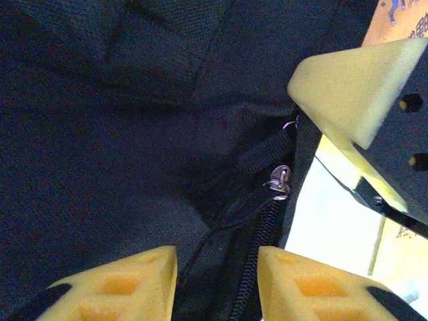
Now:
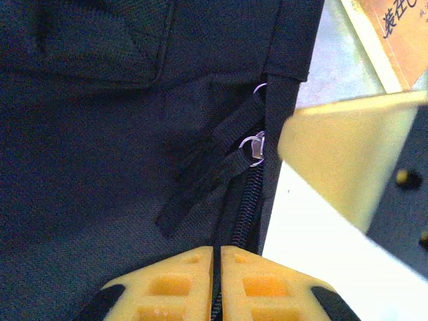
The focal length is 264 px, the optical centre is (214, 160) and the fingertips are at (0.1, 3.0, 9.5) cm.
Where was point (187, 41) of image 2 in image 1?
[228, 67]
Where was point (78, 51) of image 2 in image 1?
[128, 62]
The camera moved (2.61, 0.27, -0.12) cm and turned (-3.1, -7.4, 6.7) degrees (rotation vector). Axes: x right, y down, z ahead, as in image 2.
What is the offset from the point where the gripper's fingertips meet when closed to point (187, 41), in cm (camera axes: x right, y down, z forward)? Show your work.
Same point in image 1: (228, 67)
Lens distortion: small
Corrected for the turn = (228, 67) rotated by (3.1, 7.4, -6.7) degrees = (251, 46)
Shift in x = 251 - 187 = 64 px
Pixels from centre = 251 - 214 = 37 px
Depth = (focal length × move right - pixels from centre × move ahead) / shift = (264 × 2.61 - 37 × (-0.12)) / 64 = (689.04 - (-4.44)) / 64 = 693.48 / 64 = 10.8 cm
Right of the camera = (x - centre x) × depth / focal length = (187 - 214) × 10.8 / 264 = -1.1 cm
Down from the camera = (y - centre y) × depth / focal length = (41 - 160) × 10.8 / 264 = -4.9 cm
From the fingertips = (right, down, depth) - fingertips = (-1.1, -4.9, 10.8) - (0.1, 3.0, 9.5) = (-1.2, -7.9, 1.3) cm
Would closing now pinch that exact spot? no
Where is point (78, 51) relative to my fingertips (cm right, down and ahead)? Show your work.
Same point in image 1: (128, 62)
Lens distortion: small
Corrected for the turn = (128, 62) rotated by (3.1, 7.4, -6.7) degrees = (152, 58)
Shift in x = 152 - 78 = 74 px
Pixels from centre = 152 - 214 = -62 px
Depth = (focal length × move right - pixels from centre × move ahead) / shift = (264 × 2.61 - (-62) × (-0.12)) / 74 = (689.04 - 7.44) / 74 = 681.6 / 74 = 9.2 cm
Right of the camera = (x - centre x) × depth / focal length = (78 - 214) × 9.2 / 264 = -4.7 cm
Down from the camera = (y - centre y) × depth / focal length = (51 - 160) × 9.2 / 264 = -3.8 cm
From the fingertips = (right, down, depth) - fingertips = (-4.7, -3.8, 9.2) - (0.1, 3.0, 9.5) = (-4.8, -6.8, -0.3) cm
Would closing now pinch that exact spot? no
